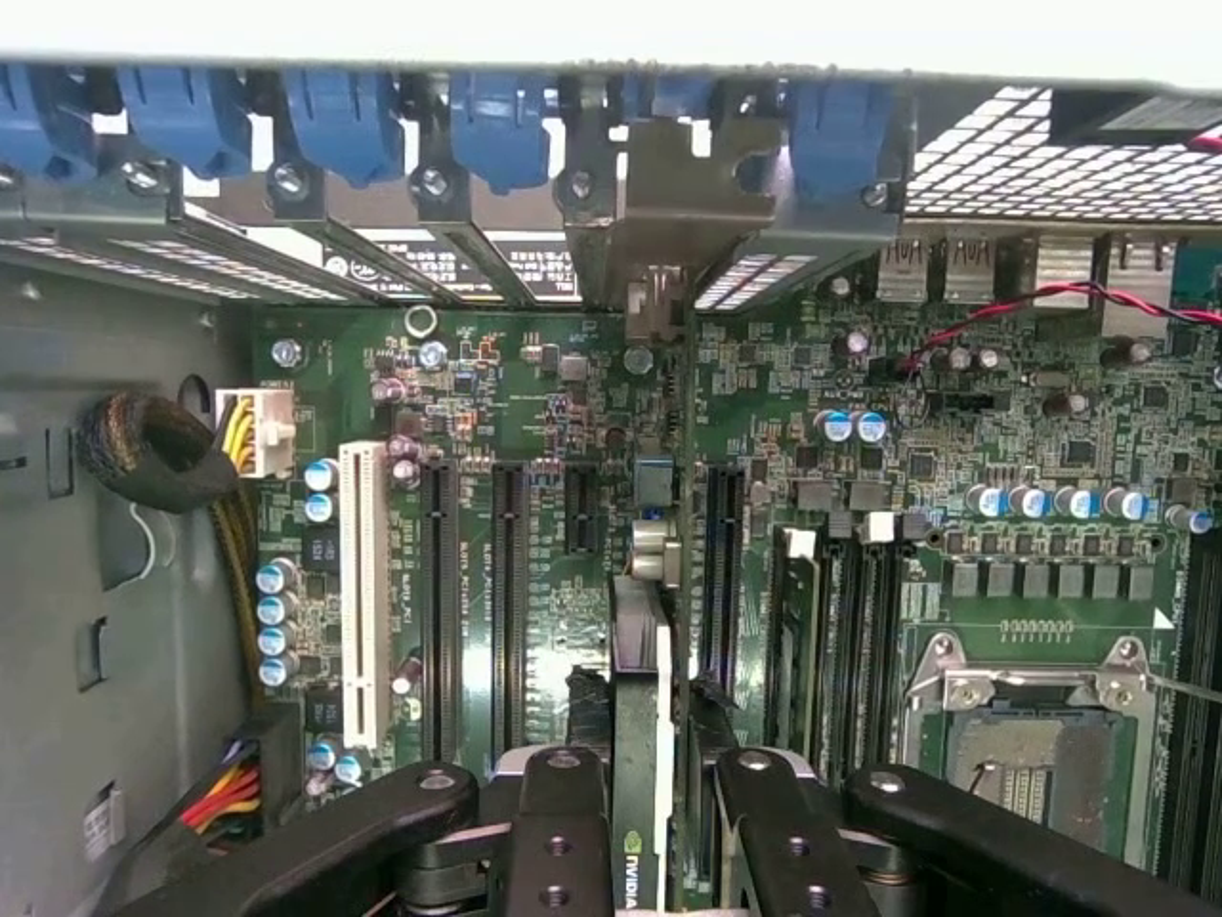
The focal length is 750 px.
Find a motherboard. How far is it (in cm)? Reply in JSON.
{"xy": [913, 562], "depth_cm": 22.0}
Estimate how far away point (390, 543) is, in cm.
21.7
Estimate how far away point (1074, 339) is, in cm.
21.3
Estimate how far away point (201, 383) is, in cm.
20.3
